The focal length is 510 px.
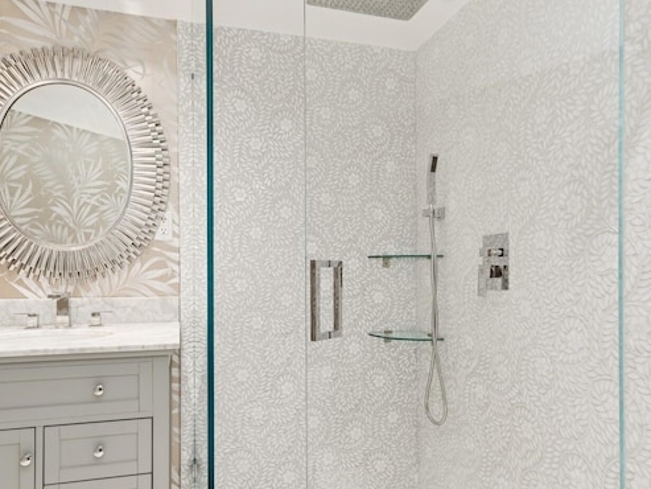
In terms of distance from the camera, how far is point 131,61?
6.76 feet

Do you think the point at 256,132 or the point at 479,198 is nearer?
the point at 479,198

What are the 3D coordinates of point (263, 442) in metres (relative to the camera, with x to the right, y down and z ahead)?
(-0.14, 0.45, 1.16)

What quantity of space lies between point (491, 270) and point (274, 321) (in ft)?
1.59

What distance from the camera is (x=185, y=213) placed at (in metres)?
2.06

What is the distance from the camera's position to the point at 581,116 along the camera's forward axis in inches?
29.3

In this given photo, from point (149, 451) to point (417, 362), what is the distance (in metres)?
1.10

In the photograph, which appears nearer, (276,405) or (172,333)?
(276,405)

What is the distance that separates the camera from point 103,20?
204 centimetres

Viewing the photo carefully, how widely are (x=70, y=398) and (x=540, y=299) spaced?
1.39m

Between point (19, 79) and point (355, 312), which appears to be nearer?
point (355, 312)

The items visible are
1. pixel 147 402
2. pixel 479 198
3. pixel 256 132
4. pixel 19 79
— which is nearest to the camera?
pixel 479 198

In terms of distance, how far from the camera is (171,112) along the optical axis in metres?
2.11

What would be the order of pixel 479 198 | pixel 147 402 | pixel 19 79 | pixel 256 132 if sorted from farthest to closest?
pixel 19 79 → pixel 147 402 → pixel 256 132 → pixel 479 198

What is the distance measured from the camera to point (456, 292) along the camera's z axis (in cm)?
86

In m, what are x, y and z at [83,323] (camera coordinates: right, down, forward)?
(-0.96, 0.31, 1.96)

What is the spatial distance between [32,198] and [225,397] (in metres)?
1.34

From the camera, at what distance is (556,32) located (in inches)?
30.4

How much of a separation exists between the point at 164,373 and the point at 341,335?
34.2 inches

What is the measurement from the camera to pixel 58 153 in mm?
1966

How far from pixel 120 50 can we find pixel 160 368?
1.32m

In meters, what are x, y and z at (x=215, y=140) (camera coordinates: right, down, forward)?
(-0.24, -0.23, 1.09)

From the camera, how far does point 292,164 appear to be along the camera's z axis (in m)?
1.05
